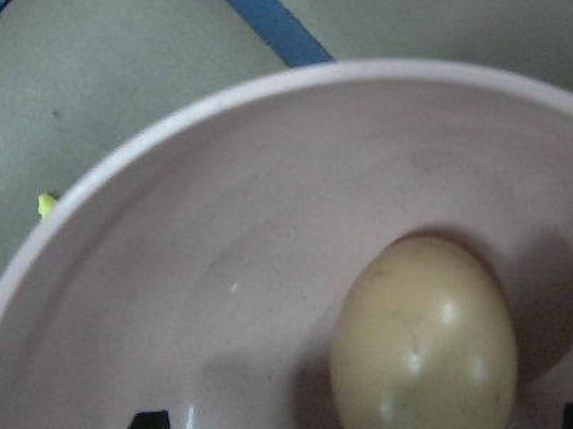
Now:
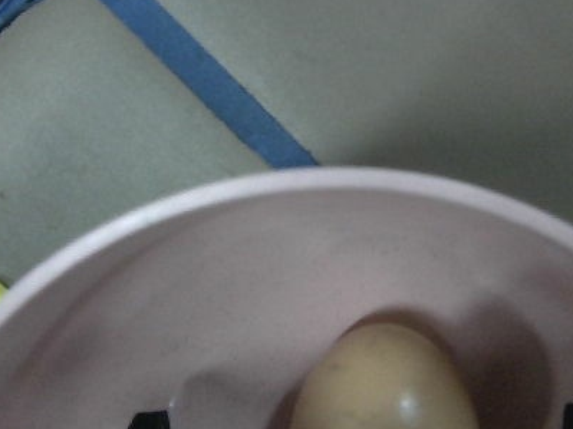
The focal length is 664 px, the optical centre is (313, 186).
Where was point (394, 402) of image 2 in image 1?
[436, 303]
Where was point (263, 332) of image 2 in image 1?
[306, 246]
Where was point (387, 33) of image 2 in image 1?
out of view
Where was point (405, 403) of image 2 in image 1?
[447, 305]
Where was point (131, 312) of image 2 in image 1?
[186, 219]
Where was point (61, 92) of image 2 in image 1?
[113, 14]
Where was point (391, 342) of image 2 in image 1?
[433, 251]
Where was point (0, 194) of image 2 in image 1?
[55, 112]
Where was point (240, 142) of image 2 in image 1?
[286, 65]
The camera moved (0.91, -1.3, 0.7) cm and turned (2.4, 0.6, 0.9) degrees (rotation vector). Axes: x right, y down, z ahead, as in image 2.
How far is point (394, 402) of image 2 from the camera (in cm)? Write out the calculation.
In image 1: (436, 303)
Lens distortion: small
Corrected for the turn = (436, 303) rotated by (-2.4, -0.6, -0.9) degrees = (432, 330)
Disparity in y = 330 − 402 = -72 px
Pixels from centre = 330 − 186 = 144 px
Depth = (focal length × move down − pixels from centre × move ahead) ÷ disparity = (664 × (-1.3) − 144 × 0.7) ÷ (-72) = (-863.2 − 100.8) ÷ (-72) = -964 ÷ (-72) = 13.4 cm
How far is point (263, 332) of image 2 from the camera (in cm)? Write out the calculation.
In image 1: (306, 246)
Lens distortion: small
Corrected for the turn = (306, 246) rotated by (-2.4, -0.6, -0.9) degrees = (300, 274)
Disparity in y = 274 − 332 = -58 px
Pixels from centre = 274 − 186 = 88 px
Depth = (focal length × move down − pixels from centre × move ahead) ÷ disparity = (664 × (-1.3) − 88 × 0.7) ÷ (-58) = (-863.2 − 61.6) ÷ (-58) = -924.8 ÷ (-58) = 15.9 cm
